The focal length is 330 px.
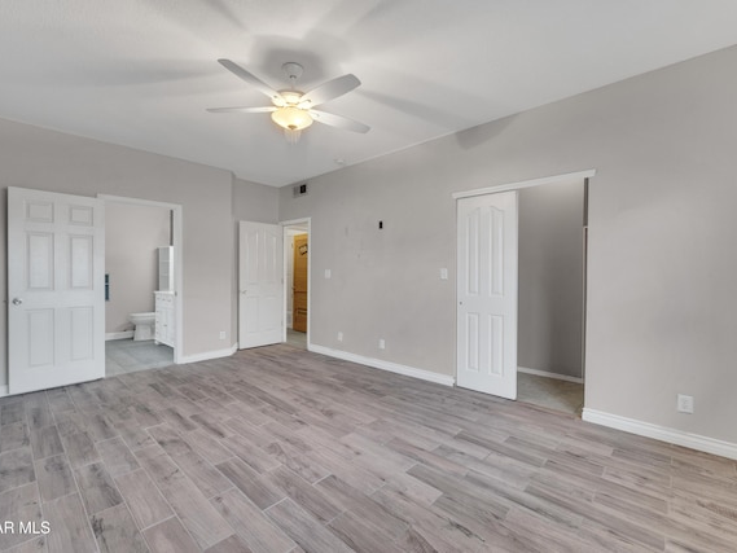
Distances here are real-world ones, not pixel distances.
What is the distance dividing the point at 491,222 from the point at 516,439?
6.57 ft

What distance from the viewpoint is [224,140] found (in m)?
3.83

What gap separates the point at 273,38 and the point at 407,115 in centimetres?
145

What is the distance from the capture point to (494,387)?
11.1 feet

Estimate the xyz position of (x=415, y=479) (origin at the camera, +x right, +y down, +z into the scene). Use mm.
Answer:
(285, 1237, 2023)

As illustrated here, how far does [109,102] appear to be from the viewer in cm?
301

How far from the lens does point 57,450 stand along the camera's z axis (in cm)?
237

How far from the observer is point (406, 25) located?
2.04 meters

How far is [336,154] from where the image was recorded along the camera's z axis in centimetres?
428

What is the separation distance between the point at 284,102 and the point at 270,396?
267 centimetres

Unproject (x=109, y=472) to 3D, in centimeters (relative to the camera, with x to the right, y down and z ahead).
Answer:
(-162, 122, 212)

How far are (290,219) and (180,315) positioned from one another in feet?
7.37

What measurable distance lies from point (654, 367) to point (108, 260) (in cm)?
797

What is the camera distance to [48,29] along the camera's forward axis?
6.87ft

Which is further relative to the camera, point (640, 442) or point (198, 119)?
point (198, 119)

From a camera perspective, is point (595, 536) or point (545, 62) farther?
point (545, 62)

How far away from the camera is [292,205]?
5.67 metres

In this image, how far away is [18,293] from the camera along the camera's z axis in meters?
3.39

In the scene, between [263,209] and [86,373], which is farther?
[263,209]

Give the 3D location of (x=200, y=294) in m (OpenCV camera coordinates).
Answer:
(-2.35, 0.25, 4.70)

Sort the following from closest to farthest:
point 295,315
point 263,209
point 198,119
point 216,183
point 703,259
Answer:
1. point 703,259
2. point 198,119
3. point 216,183
4. point 263,209
5. point 295,315

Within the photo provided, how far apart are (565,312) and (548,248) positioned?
32.5 inches

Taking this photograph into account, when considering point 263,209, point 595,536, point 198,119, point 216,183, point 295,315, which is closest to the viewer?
point 595,536
